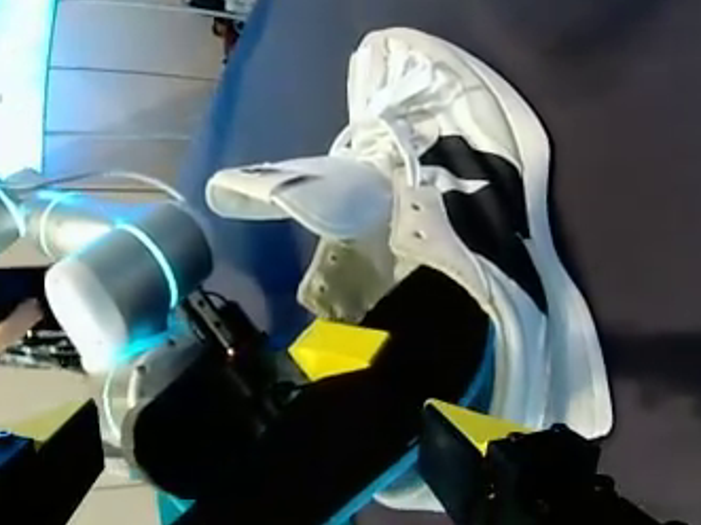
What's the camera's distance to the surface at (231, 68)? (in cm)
65.4 centimetres
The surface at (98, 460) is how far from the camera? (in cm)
9.4 centimetres
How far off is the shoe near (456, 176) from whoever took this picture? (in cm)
20.8 centimetres
